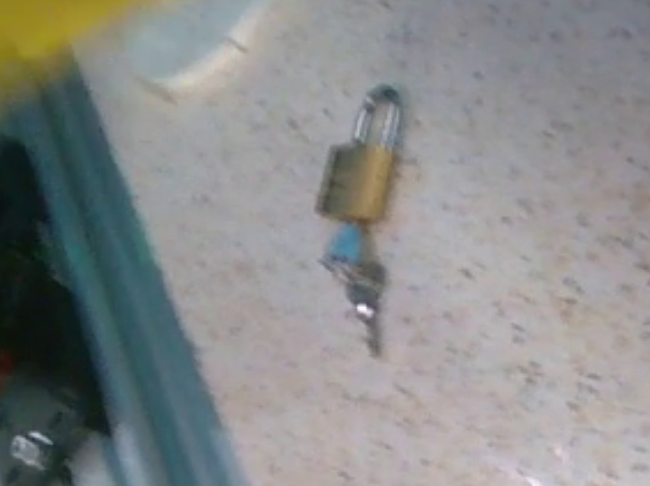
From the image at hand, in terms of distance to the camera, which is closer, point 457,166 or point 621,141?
point 621,141

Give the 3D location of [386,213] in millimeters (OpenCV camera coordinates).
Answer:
(21, -10, 300)

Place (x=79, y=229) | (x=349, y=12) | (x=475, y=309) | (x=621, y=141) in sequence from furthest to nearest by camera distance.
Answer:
(x=79, y=229) → (x=349, y=12) → (x=475, y=309) → (x=621, y=141)

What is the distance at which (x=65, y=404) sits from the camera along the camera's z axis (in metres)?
0.39

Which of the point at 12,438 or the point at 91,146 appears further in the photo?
the point at 91,146

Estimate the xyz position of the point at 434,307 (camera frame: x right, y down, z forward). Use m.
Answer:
(0.034, 0.020, 0.274)

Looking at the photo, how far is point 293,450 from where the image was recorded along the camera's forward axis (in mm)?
301

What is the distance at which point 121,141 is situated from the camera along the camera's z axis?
439 millimetres

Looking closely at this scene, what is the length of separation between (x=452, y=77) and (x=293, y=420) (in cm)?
12.5

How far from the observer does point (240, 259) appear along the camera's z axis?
350 millimetres

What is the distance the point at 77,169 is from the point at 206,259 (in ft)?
0.42

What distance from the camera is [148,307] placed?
1.268 ft

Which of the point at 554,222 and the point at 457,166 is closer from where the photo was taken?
the point at 554,222

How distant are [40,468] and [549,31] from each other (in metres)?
0.27

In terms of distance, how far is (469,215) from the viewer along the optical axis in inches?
10.78

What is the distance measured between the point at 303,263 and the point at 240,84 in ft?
0.32

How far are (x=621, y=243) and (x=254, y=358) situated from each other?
147mm

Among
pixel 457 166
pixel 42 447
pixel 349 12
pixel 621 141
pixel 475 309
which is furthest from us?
pixel 42 447

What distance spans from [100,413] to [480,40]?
0.22m

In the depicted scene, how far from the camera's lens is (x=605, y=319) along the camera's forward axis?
23.0cm

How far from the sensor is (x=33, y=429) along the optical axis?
1.329 ft

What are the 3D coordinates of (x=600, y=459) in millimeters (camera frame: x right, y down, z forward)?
(69, 55, 220)

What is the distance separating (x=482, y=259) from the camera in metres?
0.27
